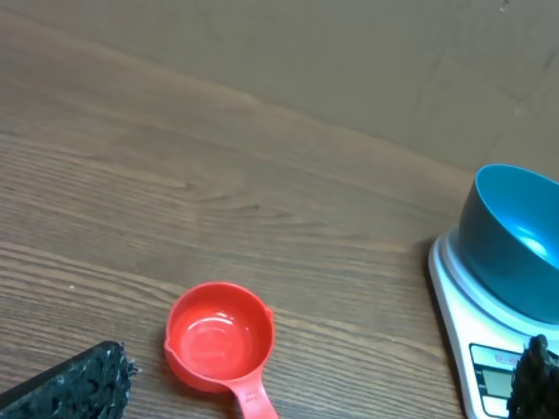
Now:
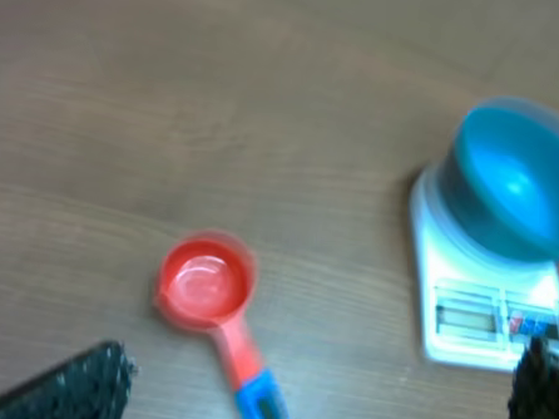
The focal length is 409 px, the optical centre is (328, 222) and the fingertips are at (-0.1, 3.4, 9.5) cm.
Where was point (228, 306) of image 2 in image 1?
[243, 367]
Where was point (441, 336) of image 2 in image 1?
[488, 410]
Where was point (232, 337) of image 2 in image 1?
[249, 402]
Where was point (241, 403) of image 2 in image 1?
out of view
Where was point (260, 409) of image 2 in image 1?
out of view
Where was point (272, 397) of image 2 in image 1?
out of view
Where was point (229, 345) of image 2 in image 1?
[246, 410]
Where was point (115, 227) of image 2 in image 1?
[115, 286]
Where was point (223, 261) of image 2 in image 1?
[236, 316]
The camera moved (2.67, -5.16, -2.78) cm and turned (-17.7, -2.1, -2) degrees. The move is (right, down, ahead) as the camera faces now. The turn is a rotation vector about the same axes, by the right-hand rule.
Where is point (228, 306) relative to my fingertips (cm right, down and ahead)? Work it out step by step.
Same point in image 1: (243, 367)
Lens distortion: small
Without the rotation = (243, 367) rotated by (17.7, 2.1, 2) degrees = (260, 232)
Parallax in y = 232 - 306 = -74 px
Pixels from centre = 232 - 222 = 10 px
Depth = (focal length * move down - pixels from centre * move ahead) / parallax = (409 * (-5.16) - 10 * (-2.78)) / (-74) = (-2110.44 - (-27.8)) / (-74) = -2082.64 / (-74) = 28.1 cm
Right of the camera = (x - centre x) * depth / focal length = (228 - 328) * 28.1 / 409 = -6.9 cm
Down from the camera = (y - centre y) * depth / focal length = (306 - 222) * 28.1 / 409 = 5.8 cm
From the fingertips = (right, down, depth) - fingertips = (-6.9, 5.8, 28.1) - (-0.1, 3.4, 9.5) = (-6.8, 2.4, 18.6) cm
Would closing now pinch that exact spot? no
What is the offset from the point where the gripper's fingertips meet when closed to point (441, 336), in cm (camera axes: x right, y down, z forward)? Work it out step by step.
Same point in image 1: (488, 410)
Lens distortion: small
Without the rotation = (488, 410) rotated by (17.7, 2.1, 2) degrees = (487, 279)
Parallax in y = 279 - 336 = -57 px
Pixels from centre = 279 - 222 = 57 px
Depth = (focal length * move down - pixels from centre * move ahead) / parallax = (409 * (-5.16) - 57 * (-2.78)) / (-57) = (-2110.44 - (-158.46)) / (-57) = -1951.98 / (-57) = 34.2 cm
Right of the camera = (x - centre x) * depth / focal length = (441 - 328) * 34.2 / 409 = 9.4 cm
Down from the camera = (y - centre y) * depth / focal length = (336 - 222) * 34.2 / 409 = 9.5 cm
From the fingertips = (right, down, depth) - fingertips = (9.4, 9.5, 34.2) - (-0.1, 3.4, 9.5) = (9.5, 6.1, 24.7) cm
Would closing now pinch that exact spot? no
